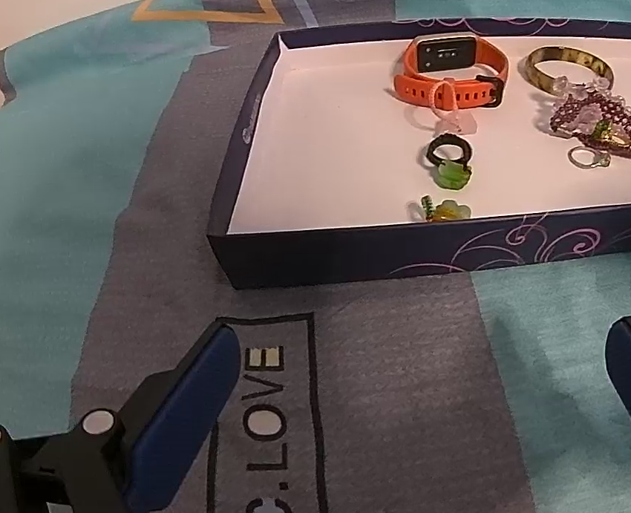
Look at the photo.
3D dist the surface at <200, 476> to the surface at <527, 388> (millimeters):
116
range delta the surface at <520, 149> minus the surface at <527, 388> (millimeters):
74
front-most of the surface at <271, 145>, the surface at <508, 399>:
surface at <508, 399>
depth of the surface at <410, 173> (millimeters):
215
